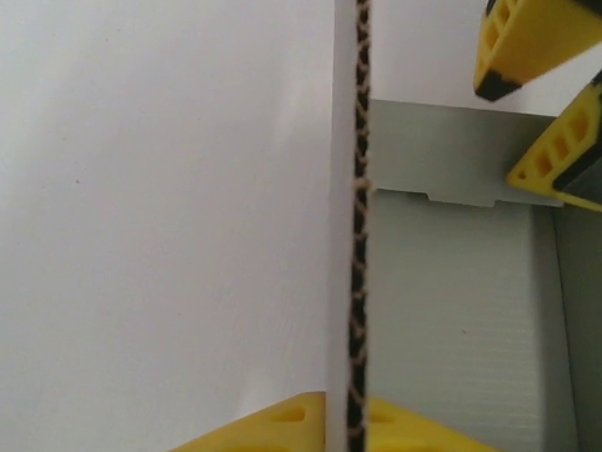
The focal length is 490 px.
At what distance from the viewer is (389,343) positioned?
8.66 inches

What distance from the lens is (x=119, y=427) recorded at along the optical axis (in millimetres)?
224

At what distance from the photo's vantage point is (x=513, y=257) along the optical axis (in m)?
0.23

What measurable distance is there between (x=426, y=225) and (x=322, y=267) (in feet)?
0.18

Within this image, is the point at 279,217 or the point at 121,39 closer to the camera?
the point at 279,217

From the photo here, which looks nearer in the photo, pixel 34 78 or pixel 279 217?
pixel 279 217

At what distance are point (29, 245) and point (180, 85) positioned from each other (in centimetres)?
12.0

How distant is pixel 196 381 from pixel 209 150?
0.12 m

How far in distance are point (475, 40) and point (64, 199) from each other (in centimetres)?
25.0

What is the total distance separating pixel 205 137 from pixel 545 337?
0.659ft

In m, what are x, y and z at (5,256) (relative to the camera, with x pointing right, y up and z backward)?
(-0.152, -0.016, -0.254)

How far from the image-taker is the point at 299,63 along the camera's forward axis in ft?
0.95

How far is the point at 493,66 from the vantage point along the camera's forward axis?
0.673 feet

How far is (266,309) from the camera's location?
0.24m

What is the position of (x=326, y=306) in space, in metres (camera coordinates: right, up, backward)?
(0.013, -0.040, -0.240)

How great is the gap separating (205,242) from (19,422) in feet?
0.39

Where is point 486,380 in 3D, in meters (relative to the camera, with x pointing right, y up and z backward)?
(0.083, -0.069, -0.215)

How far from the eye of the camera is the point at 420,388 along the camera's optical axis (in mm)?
213

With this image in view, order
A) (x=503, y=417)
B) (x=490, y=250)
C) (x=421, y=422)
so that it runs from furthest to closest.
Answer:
(x=490, y=250) > (x=503, y=417) > (x=421, y=422)

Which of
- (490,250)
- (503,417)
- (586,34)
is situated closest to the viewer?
(586,34)

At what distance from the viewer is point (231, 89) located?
0.933ft

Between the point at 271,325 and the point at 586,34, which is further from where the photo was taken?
the point at 271,325

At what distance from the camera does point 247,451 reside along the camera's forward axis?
70 millimetres
